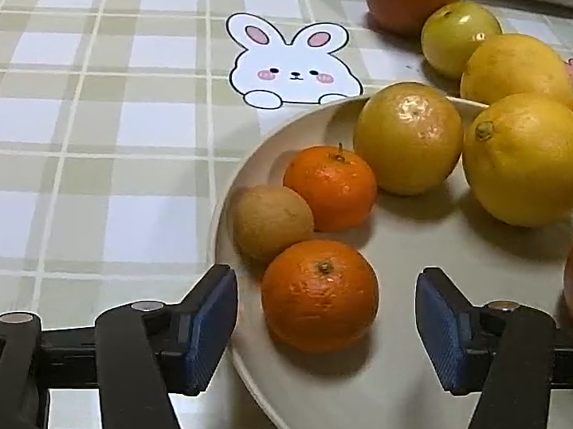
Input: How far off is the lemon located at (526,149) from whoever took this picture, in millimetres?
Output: 222mm
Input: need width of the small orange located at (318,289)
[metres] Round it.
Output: 0.04m
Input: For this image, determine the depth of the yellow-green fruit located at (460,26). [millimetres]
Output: 322mm
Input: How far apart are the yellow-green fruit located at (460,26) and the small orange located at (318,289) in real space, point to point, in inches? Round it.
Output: 8in
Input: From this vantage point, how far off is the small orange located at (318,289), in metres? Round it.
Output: 0.17m
